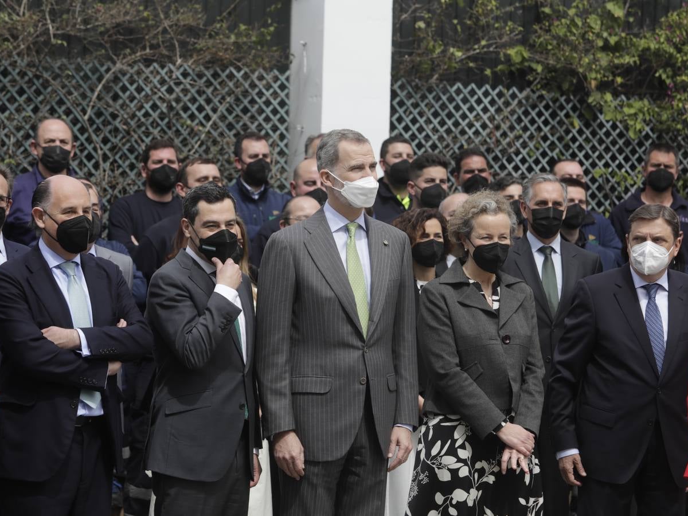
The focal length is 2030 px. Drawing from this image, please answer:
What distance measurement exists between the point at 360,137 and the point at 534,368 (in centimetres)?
164

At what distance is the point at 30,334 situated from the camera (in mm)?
8755

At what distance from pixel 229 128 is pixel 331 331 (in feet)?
34.9

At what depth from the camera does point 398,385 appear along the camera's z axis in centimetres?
884

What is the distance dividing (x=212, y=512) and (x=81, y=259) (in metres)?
1.66

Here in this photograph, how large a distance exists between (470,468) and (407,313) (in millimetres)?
946

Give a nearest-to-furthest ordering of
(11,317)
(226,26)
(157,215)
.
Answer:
1. (11,317)
2. (157,215)
3. (226,26)

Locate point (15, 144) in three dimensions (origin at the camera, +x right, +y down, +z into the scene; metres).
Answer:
(-2.83, -0.98, 17.41)

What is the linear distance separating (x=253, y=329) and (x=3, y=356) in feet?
3.72

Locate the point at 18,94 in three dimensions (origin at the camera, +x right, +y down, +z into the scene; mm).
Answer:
(-2816, -1417, 17540)

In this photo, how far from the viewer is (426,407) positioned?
9816mm

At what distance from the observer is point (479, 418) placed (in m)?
9.29

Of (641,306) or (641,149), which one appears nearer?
(641,306)

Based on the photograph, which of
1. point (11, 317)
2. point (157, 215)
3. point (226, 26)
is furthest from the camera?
point (226, 26)

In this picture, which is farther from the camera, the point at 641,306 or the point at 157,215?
the point at 157,215

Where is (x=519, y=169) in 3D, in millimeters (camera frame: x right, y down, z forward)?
(1784, -897, 20687)

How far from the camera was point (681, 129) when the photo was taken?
2106 cm

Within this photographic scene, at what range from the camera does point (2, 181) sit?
11.8m

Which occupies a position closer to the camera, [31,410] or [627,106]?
[31,410]

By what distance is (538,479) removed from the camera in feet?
31.8

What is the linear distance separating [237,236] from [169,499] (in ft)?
4.40

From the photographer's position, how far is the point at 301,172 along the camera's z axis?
1543 cm

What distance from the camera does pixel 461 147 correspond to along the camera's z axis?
20.2 metres
